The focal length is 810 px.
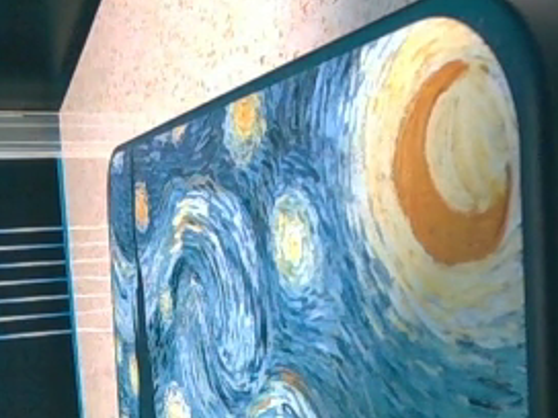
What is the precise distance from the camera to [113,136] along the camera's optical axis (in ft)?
1.879

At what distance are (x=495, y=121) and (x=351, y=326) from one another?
0.120ft

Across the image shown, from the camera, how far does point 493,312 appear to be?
2.98 inches

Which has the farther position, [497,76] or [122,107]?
[122,107]

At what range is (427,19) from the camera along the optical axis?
85mm

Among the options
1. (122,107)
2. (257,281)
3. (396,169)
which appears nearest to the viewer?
(396,169)

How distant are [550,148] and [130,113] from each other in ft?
1.552

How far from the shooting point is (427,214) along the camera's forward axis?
0.085m

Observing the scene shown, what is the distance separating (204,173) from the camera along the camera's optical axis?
0.149 metres

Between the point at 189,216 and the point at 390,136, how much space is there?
72 mm

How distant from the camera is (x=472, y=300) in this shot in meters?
0.079

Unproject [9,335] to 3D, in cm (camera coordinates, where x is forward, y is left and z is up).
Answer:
(80.0, 27.5, -12.8)

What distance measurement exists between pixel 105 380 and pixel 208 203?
51.5cm

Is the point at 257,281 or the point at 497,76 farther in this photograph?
the point at 257,281

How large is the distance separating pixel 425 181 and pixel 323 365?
3.5 cm

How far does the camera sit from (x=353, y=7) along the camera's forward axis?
251 millimetres

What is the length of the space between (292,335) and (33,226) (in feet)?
2.506

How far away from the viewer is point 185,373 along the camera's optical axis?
161 millimetres

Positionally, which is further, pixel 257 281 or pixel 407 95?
pixel 257 281

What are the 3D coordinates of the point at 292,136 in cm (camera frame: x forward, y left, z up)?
(11.6, -0.2, 1.0)

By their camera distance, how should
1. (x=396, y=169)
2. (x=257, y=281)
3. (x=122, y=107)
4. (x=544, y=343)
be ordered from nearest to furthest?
(x=544, y=343) < (x=396, y=169) < (x=257, y=281) < (x=122, y=107)

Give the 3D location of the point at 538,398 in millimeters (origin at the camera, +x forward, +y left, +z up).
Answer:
(70, -23, -17)

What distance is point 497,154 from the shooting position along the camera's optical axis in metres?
0.075
